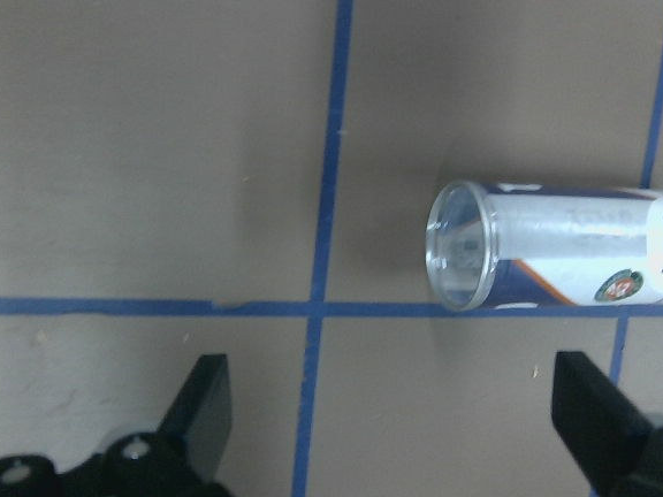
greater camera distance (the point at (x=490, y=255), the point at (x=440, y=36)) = point at (x=440, y=36)
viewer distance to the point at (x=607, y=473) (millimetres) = 112
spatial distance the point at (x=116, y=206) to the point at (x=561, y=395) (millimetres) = 251
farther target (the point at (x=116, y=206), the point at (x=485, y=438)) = point at (x=485, y=438)
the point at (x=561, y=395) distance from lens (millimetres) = 138
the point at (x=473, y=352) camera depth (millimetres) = 373
